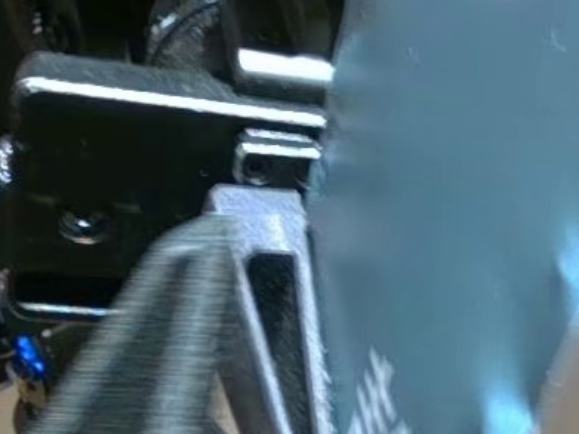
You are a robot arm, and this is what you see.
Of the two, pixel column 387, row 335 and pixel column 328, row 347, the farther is pixel column 328, row 347.
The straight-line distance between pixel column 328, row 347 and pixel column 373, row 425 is two centimetres.
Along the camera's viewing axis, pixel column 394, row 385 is thirteen centimetres out.
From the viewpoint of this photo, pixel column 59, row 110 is eighteen centimetres away.
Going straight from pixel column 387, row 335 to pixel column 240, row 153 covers seven centimetres.
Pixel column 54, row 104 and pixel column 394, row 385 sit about nine centimetres from each other.
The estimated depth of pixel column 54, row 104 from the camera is eighteen centimetres.
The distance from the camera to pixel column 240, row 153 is nineteen centimetres.
